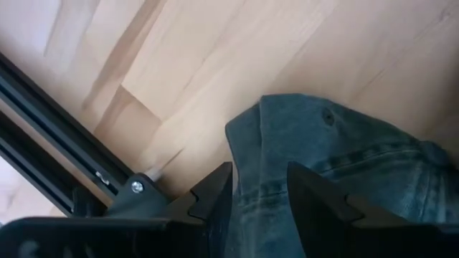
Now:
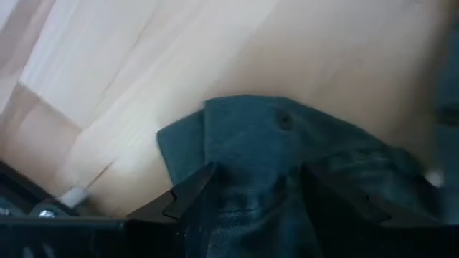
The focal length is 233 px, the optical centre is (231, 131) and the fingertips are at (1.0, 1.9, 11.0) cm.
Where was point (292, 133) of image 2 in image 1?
[333, 128]
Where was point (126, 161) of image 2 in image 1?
[195, 146]
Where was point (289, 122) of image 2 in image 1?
[331, 119]
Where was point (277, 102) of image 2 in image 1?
[322, 101]
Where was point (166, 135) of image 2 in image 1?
[232, 126]
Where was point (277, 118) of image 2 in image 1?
[322, 115]
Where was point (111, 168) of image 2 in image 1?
[183, 152]
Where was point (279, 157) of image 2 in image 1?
[321, 148]
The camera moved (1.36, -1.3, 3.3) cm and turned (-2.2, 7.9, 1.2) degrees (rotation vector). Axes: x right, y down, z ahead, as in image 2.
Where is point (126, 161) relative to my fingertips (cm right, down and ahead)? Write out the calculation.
Same point in image 1: (195, 146)
Lens distortion: small
With the camera's turn undone = (195, 146) rotated by (2.2, -7.9, -1.2) degrees = (162, 138)
Shift in x = 162 - 126 = 36 px
Pixels from centre = 162 - 231 = -69 px
Depth = (focal length * move right - pixels from centre * move ahead) / shift = (233 * 1.36 - (-69) * 3.3) / 36 = (316.88 - (-227.7)) / 36 = 544.58 / 36 = 15.1 cm
Right of the camera = (x - centre x) * depth / focal length = (126 - 231) * 15.1 / 233 = -6.8 cm
Down from the camera = (y - centre y) * depth / focal length = (161 - 131) * 15.1 / 233 = 1.9 cm
From the fingertips = (right, down, depth) - fingertips = (-6.8, 1.9, 15.1) - (1.0, 1.9, 11.0) = (-7.8, 0.0, 4.1) cm
Is that point where the fingertips would close? no
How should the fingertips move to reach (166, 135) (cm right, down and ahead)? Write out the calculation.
Same point in image 1: (232, 126)
Lens distortion: small
With the camera's turn undone = (232, 126) rotated by (2.2, -7.9, -1.2) degrees = (199, 117)
Shift in x = 199 - 166 = 33 px
Pixels from centre = 199 - 231 = -32 px
Depth = (focal length * move right - pixels from centre * move ahead) / shift = (233 * 1.36 - (-32) * 3.3) / 33 = (316.88 - (-105.6)) / 33 = 422.48 / 33 = 12.8 cm
Right of the camera = (x - centre x) * depth / focal length = (166 - 231) * 12.8 / 233 = -3.6 cm
Down from the camera = (y - centre y) * depth / focal length = (135 - 131) * 12.8 / 233 = 0.2 cm
From the fingertips = (right, down, depth) - fingertips = (-3.6, 0.2, 12.8) - (1.0, 1.9, 11.0) = (-4.6, -1.7, 1.8) cm
Is that point where the fingertips would close? no
